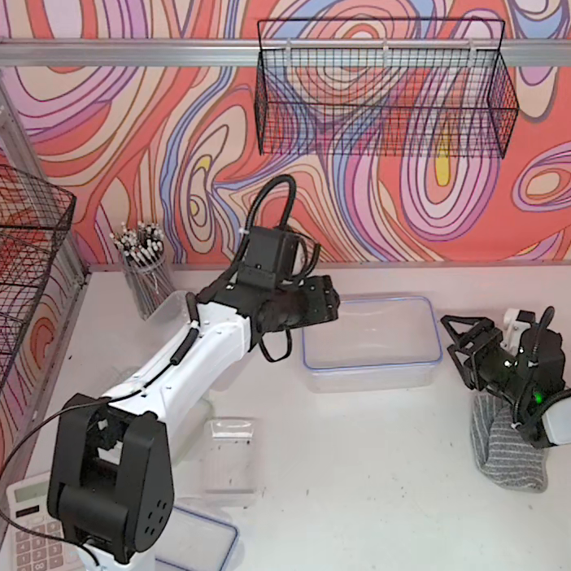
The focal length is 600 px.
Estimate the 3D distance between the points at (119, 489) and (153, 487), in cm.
2.7
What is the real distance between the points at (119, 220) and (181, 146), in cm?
21.9
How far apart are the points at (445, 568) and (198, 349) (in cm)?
51.2
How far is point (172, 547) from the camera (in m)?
0.863
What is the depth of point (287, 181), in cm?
75.7
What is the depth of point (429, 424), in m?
0.989
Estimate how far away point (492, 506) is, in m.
0.904
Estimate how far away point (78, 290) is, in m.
1.242
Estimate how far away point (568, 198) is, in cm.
115.4
